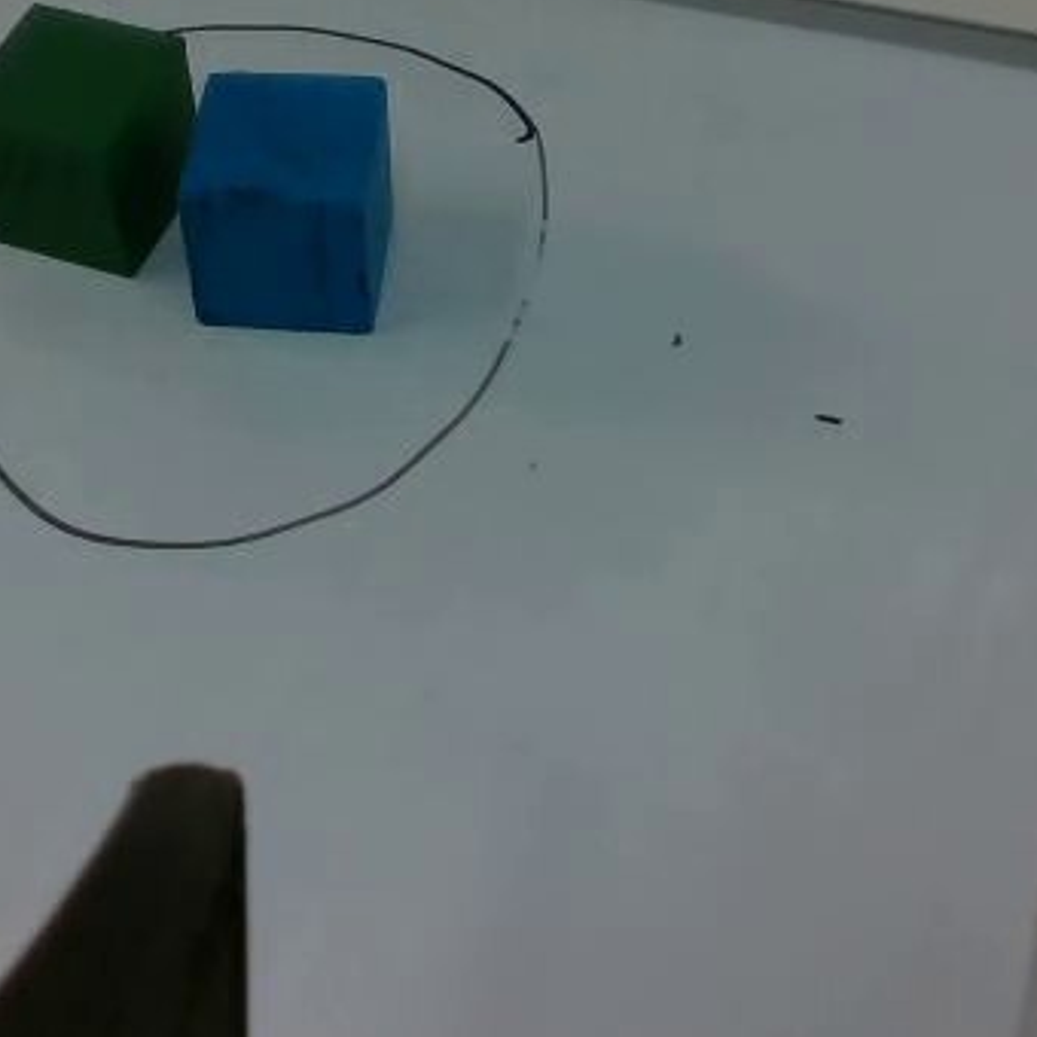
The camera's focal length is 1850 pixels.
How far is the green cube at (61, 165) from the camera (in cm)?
50.5
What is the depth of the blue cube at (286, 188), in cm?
49.0
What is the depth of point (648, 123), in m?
0.544
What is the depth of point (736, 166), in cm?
53.0
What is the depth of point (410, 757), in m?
0.412
